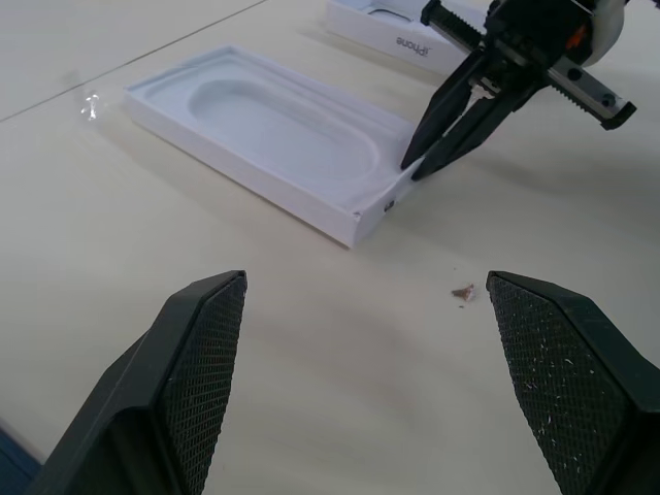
So how far is the white insert seen at 279,124 from the white box seen at 259,173? Use inches. Leave out the unit.

2.5

Which is the more faraway one, the white insert seen at 279,124 or the white box seen at 259,173?

white insert

Need depth of the spot at 205,301 from the camera. Use inches. Leave out the unit.

3.0

Find the distance between the spot at 211,127 and the camera. Use inches. Leave out the unit.

9.8

what is distance of the small brown crumb seen at 463,294 to the camera
Use inches. Leave out the unit.

7.6

Work out how far the spot at 129,133 is from the camera's viewpoint. Use inches. Leave out the unit.

9.8

From the camera's point of view, is the spot at 565,85 or the spot at 581,319 farther away?

spot at 565,85

